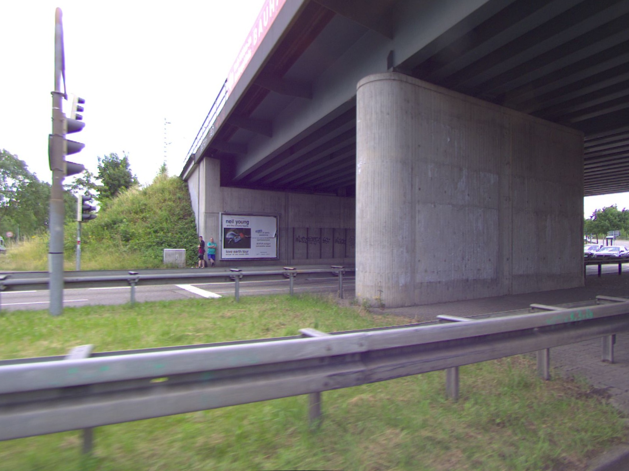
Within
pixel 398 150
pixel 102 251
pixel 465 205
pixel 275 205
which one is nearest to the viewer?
pixel 398 150

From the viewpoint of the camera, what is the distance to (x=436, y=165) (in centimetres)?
881

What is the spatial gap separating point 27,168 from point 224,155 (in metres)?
23.9

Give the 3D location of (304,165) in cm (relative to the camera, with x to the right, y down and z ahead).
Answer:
(-55, -362, 2092)

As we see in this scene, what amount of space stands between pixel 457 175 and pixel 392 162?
6.58 ft

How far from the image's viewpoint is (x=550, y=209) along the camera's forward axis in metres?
11.5

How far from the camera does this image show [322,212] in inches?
1046

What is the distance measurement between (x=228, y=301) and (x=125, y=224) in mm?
19782

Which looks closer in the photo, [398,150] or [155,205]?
[398,150]

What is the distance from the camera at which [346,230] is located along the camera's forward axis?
1086 inches

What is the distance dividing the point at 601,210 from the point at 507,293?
262 ft

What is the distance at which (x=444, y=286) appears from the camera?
8.92 m

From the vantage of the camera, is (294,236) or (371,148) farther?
(294,236)

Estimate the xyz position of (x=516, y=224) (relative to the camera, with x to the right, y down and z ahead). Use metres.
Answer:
(5.38, -0.28, 10.50)

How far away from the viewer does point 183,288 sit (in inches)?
482

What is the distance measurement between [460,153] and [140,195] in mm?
24252

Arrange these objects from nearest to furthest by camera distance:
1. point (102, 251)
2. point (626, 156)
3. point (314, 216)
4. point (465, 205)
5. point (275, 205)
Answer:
point (465, 205)
point (626, 156)
point (102, 251)
point (275, 205)
point (314, 216)

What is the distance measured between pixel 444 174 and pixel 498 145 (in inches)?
89.4

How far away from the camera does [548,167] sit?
11.4m

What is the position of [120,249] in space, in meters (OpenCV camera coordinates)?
(-10.77, 0.76, 21.14)

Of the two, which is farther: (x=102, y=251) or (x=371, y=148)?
(x=102, y=251)

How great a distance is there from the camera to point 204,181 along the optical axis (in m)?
22.1

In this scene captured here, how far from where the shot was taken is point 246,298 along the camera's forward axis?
8201 millimetres
